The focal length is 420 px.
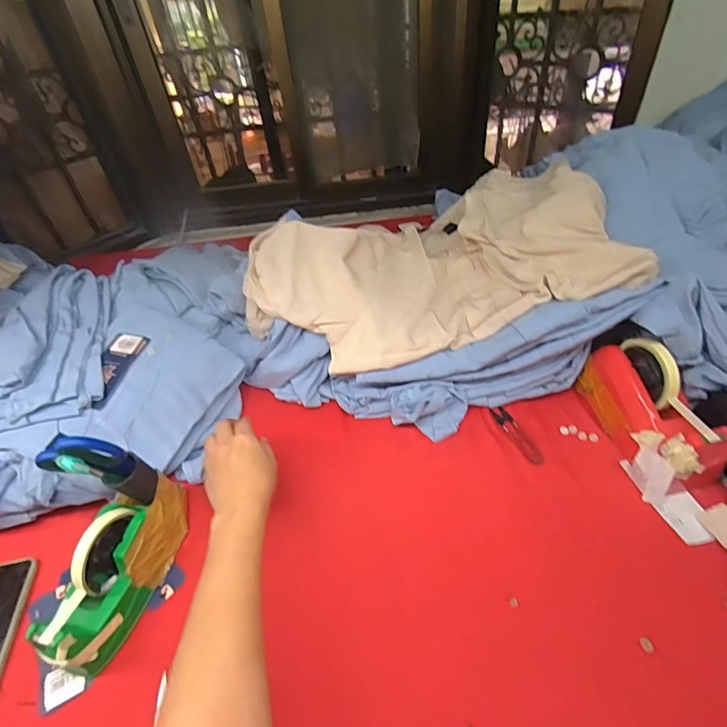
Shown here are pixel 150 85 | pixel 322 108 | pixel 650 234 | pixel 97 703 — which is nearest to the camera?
pixel 97 703

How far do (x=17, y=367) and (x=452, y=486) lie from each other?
0.579 meters

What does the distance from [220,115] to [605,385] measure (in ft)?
4.600

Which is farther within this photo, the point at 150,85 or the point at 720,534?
the point at 150,85

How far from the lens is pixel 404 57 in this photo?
1.111 meters

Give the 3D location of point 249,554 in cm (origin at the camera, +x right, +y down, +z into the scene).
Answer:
(-9.9, 16.6, 36.2)

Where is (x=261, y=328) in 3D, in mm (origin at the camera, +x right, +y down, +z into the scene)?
(-158, -54, 643)

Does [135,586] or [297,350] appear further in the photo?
[297,350]

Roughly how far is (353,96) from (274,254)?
3.161 ft

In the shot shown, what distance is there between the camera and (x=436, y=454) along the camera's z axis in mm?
565

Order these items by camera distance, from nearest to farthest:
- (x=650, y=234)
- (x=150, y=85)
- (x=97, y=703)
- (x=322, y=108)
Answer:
(x=97, y=703)
(x=650, y=234)
(x=150, y=85)
(x=322, y=108)

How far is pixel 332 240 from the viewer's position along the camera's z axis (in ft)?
1.999

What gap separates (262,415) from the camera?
1.997ft

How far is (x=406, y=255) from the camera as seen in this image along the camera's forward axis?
66.6cm

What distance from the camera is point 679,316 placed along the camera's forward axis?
47.2 centimetres

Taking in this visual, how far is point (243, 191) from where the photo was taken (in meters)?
1.292

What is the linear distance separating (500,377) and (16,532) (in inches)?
26.10

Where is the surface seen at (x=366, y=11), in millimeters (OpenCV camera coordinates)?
(8, -961, 1135)

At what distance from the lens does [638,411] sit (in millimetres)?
504

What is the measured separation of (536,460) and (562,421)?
8.1 cm

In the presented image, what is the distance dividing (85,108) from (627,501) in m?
1.467

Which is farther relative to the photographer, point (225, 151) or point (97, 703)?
point (225, 151)

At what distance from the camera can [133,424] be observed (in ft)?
1.767
